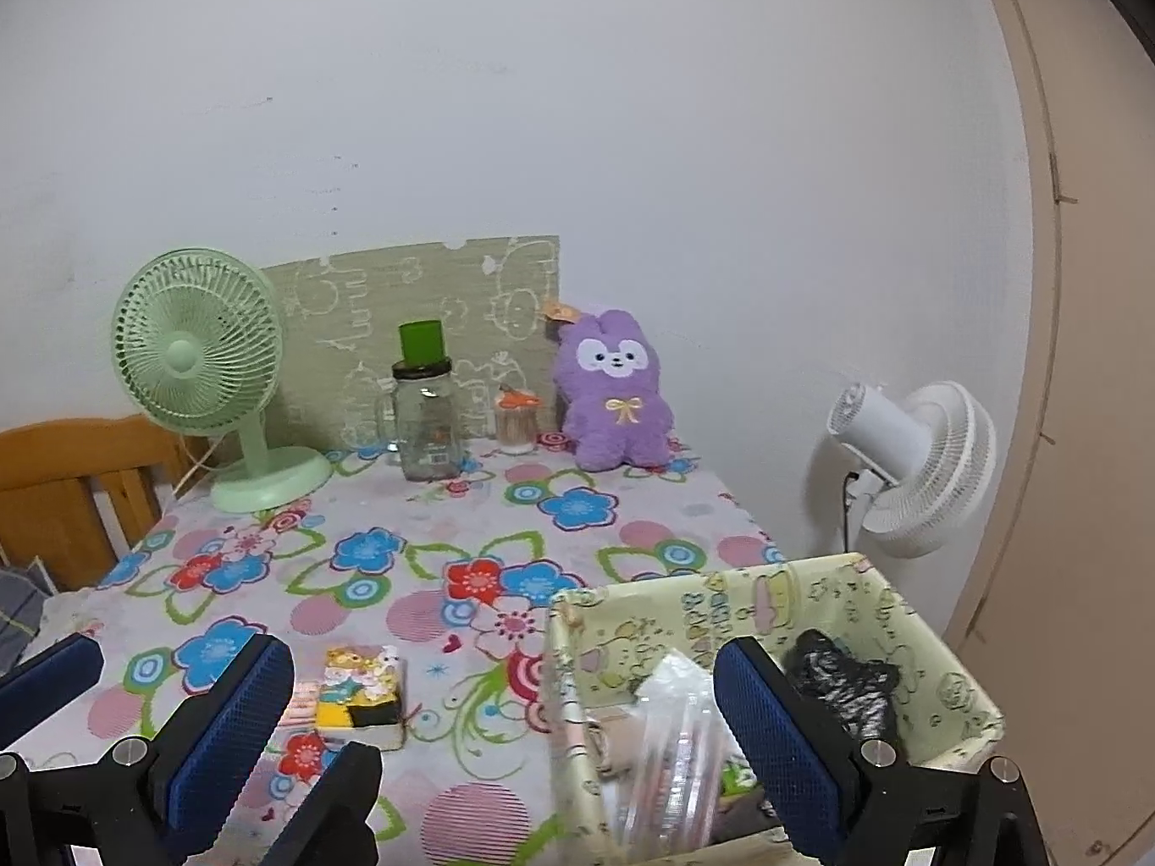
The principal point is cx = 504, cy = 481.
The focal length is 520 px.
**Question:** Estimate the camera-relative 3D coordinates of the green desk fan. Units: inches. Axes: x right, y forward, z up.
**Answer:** [-12.2, 17.6, 7.0]

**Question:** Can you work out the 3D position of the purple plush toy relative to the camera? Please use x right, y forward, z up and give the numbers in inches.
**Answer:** [5.1, 24.3, 6.0]

